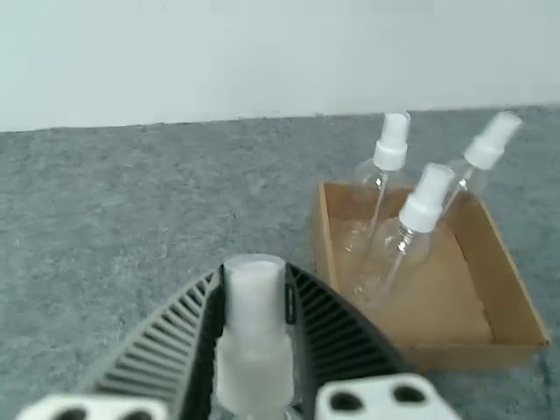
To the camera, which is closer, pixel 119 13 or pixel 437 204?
pixel 437 204

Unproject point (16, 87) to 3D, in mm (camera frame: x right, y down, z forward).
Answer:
(-268, -128, 402)

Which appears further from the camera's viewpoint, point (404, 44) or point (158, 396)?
point (404, 44)

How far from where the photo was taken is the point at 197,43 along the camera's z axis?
40.7cm

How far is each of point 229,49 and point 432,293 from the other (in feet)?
1.038

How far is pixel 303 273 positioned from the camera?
4.84 inches

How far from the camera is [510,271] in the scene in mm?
314

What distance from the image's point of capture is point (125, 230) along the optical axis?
1.196ft

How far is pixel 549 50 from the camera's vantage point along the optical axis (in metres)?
0.508

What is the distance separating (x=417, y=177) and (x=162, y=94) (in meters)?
0.304

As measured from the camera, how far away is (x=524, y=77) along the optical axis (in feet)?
1.754

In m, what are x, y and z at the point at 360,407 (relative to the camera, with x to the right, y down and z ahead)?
(0.015, 0.035, 0.071)

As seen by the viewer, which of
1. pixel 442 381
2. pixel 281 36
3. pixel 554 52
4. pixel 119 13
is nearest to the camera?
pixel 442 381

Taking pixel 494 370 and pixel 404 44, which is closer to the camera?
pixel 494 370

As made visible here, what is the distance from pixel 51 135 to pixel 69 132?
0.061 ft

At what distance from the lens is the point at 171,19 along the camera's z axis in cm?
38.4

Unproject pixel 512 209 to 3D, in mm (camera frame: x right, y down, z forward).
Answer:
(251, -3, 427)

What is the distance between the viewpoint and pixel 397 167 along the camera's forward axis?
29.3 cm

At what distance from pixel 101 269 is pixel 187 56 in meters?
0.233

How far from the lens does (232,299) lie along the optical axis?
0.406 ft

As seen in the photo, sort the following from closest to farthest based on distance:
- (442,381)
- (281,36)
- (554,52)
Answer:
(442,381) → (281,36) → (554,52)

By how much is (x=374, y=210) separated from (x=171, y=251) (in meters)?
0.183

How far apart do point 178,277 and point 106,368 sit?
0.260 m
